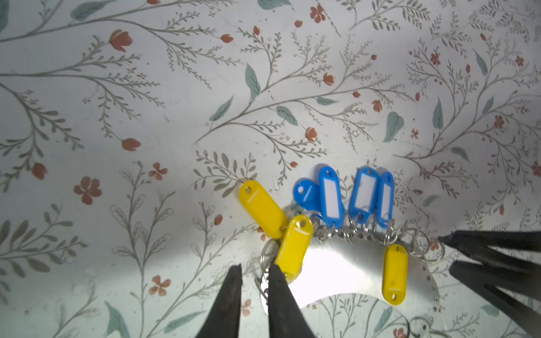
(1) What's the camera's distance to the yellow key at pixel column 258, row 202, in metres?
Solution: 0.147 m.
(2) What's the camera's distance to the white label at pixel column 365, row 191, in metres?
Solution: 0.173 m.
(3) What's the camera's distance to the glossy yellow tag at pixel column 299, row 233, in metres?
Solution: 0.147 m.
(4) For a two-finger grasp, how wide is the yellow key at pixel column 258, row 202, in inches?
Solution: 0.8 in.
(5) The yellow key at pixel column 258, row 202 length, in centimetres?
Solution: 4.5 cm.
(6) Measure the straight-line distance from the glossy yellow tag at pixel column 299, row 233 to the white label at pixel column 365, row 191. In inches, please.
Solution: 3.0 in.
